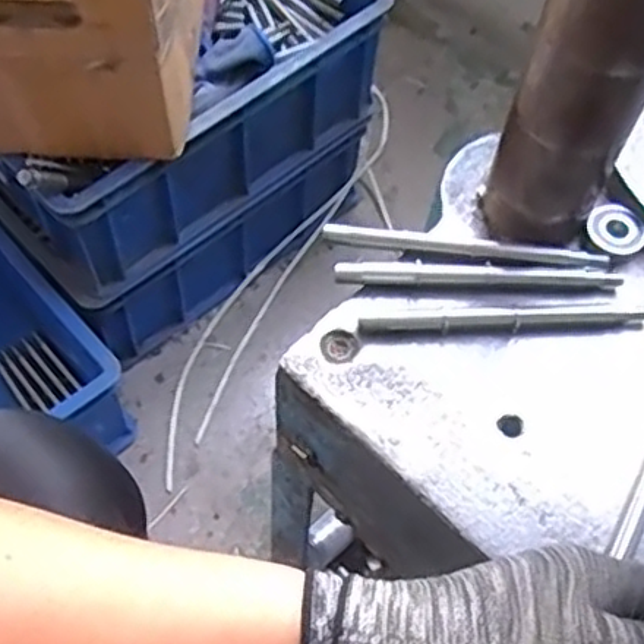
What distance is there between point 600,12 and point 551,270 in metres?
0.15

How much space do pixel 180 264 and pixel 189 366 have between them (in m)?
0.13

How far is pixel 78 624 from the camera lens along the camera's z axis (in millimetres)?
286

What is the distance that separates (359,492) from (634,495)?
0.15m

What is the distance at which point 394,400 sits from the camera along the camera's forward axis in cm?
45.8

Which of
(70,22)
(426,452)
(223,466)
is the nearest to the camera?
(426,452)

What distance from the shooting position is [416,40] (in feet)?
4.16

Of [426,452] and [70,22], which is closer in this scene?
[426,452]

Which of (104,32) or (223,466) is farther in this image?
(223,466)

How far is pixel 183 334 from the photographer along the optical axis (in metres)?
0.97

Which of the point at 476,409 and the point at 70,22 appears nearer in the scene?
the point at 476,409

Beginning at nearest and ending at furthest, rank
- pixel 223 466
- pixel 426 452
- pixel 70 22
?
pixel 426 452, pixel 70 22, pixel 223 466

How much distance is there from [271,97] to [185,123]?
11.1cm

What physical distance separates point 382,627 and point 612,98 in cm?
27.8

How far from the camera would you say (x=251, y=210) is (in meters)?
0.91

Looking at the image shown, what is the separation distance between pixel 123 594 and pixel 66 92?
494 mm

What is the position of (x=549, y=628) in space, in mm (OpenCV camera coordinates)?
(75, 101, 274)

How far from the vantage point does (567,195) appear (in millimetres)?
488

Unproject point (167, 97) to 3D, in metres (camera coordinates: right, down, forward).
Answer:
(-0.124, -0.178, 0.689)

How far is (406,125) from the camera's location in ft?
3.85

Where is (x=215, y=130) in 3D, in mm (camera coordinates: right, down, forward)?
(-97, -173, 787)

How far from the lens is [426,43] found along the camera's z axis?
1.26 m

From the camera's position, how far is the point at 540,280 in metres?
0.49
